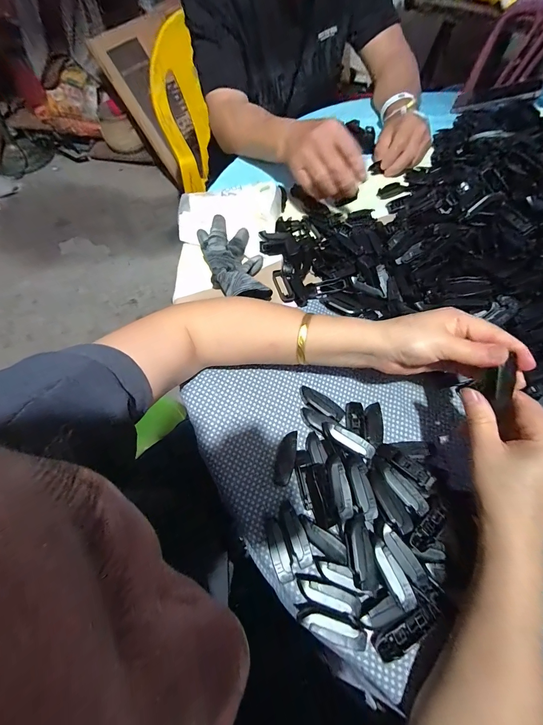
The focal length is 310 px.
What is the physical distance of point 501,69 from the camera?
1298 millimetres

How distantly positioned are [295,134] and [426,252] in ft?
0.850

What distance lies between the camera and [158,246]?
162.6 cm

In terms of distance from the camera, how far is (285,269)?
44.8cm

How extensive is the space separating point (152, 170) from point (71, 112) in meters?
0.606

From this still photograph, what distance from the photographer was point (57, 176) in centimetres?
200.7

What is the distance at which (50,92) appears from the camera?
6.247 ft

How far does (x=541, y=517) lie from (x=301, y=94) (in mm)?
971

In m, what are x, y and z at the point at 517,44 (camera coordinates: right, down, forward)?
(0.979, -1.263, 1.227)

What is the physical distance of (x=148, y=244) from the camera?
1.647 m

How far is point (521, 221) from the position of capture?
0.371 m

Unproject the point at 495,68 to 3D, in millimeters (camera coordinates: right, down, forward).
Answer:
(960, -1258, 1322)

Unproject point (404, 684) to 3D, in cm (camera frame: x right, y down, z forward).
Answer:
(10.6, 25.6, 24.6)

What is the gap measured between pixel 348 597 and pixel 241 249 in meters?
0.413

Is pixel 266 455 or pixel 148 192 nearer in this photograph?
pixel 266 455

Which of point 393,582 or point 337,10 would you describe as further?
point 337,10

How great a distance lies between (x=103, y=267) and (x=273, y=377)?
153.4cm

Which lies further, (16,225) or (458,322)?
(16,225)

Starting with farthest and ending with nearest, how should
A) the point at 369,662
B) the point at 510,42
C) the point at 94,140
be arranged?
the point at 94,140
the point at 510,42
the point at 369,662

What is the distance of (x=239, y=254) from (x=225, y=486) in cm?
30.5

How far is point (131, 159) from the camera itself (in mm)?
2100

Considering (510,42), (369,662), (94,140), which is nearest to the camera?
(369,662)

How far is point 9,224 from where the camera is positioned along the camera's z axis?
1.748 m
